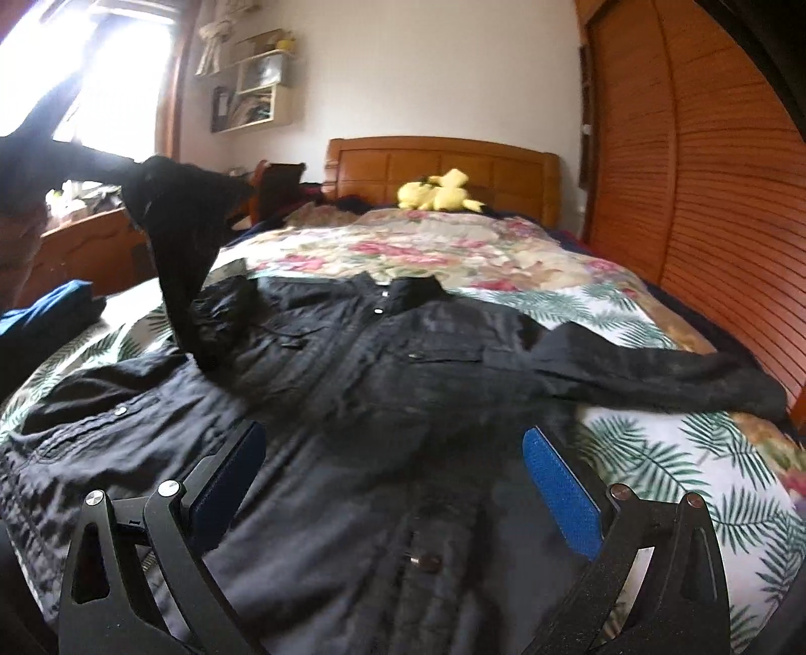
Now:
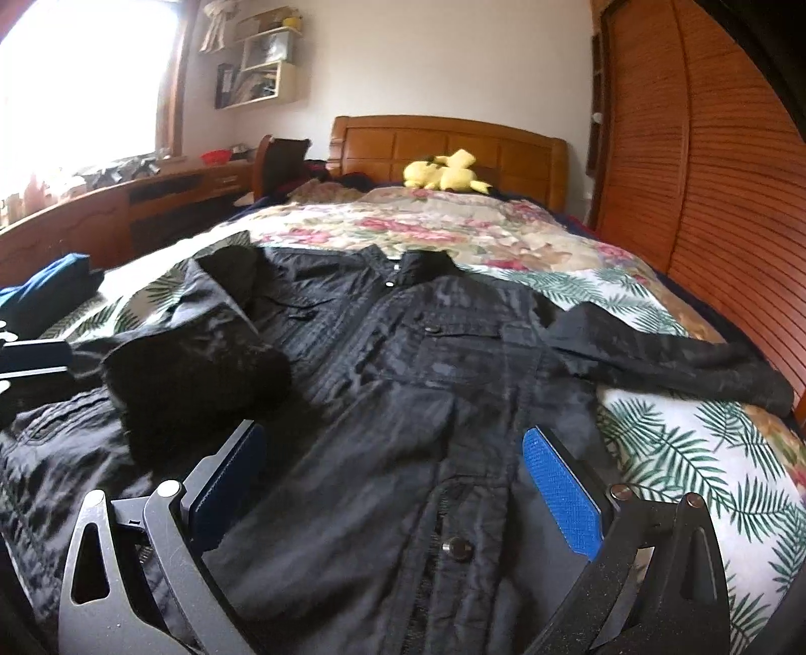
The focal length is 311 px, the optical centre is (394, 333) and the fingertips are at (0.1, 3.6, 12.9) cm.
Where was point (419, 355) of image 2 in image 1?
[402, 381]
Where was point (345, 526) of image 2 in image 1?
[325, 538]
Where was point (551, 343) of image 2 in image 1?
[532, 366]
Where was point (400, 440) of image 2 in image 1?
[380, 463]
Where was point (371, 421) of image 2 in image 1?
[354, 446]
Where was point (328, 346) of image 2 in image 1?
[317, 374]
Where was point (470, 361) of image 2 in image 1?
[451, 386]
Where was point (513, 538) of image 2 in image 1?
[480, 553]
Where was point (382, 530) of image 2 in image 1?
[357, 543]
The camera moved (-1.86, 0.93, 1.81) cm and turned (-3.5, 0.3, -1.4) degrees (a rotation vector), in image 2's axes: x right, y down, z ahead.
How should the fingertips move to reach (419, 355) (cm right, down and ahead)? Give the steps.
In image 1: (402, 381)
Lens distortion: small
Without the rotation = (402, 381) rotated by (3.5, -0.3, 1.4) degrees = (399, 362)
Shift in x = 399 - 419 = -20 px
Pixels from centre = 399 - 394 = 5 px
Depth = (focal length · move right - pixels from centre · move ahead) / shift = (311 · (-1.86) - 5 · 1.81) / (-20) = (-578.46 - 9.05) / (-20) = -587.51 / (-20) = 29.4 cm
Right of the camera = (x - centre x) · depth / focal length = (419 - 394) · 29.4 / 311 = 2.4 cm
Down from the camera = (y - centre y) · depth / focal length = (355 - 333) · 29.4 / 311 = 2.1 cm
Offset = (right, down, depth) - fingertips = (2.4, 2.1, 29.4) - (0.1, 3.6, 12.9) = (2.3, -1.5, 16.5) cm
If I closed now, would that point be between the fingertips? no
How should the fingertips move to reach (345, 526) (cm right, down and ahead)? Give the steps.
In image 1: (325, 538)
Lens distortion: too large to triangulate
Estimated depth ≈ 13.9 cm
Right of the camera ≈ -2.6 cm
Down from the camera ≈ 10.1 cm
Offset = (right, down, depth) - fingertips = (-2.6, 10.1, 13.9) - (0.1, 3.6, 12.9) = (-2.7, 6.5, 1.0) cm
If I closed now, would that point be between the fingertips? no
